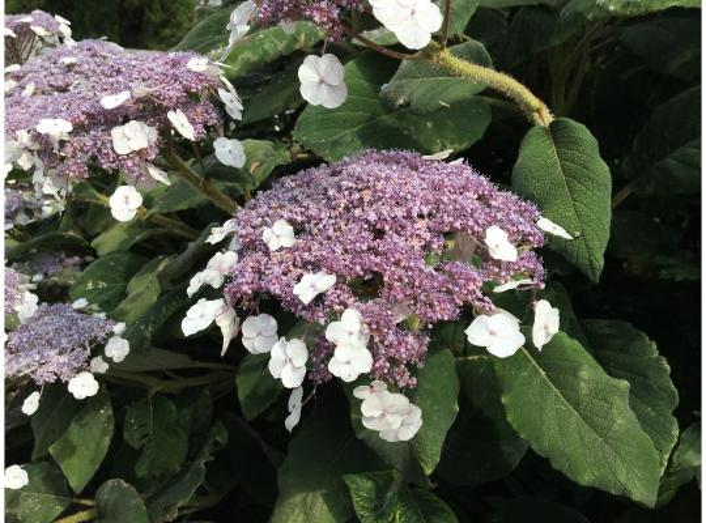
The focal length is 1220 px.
| the hairy stem at (497, 85) depth value | 65.3 cm |
| distance from camera to the purple floret cluster at (383, 249) | 54.1 cm |
| depth to the white sterile floret at (496, 334) | 54.3 cm |
| the green leaf at (385, 122) depth (from camera) | 70.9 cm |
| the spot at (365, 322) distance to camera | 52.9 cm |
